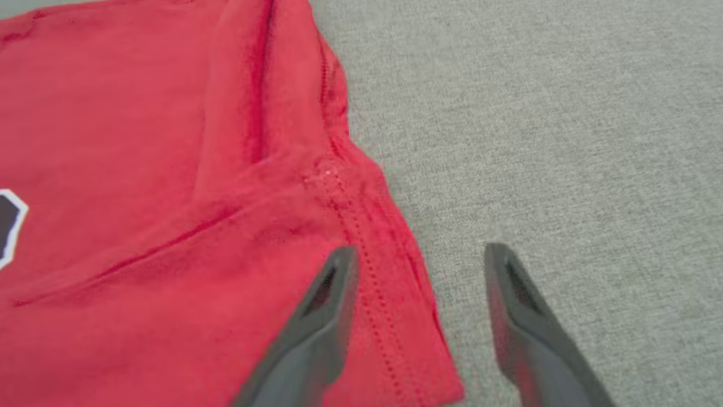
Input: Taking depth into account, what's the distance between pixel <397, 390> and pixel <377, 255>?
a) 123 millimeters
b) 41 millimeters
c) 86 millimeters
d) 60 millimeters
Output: b)
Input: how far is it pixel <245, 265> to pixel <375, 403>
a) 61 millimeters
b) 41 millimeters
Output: a)
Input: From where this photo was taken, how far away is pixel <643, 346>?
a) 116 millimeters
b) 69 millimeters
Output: a)
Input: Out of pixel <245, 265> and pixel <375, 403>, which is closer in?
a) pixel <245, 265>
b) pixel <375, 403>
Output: b)
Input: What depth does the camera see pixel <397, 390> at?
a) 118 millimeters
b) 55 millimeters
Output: a)
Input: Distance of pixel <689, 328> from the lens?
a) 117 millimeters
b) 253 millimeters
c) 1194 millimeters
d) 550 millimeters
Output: a)
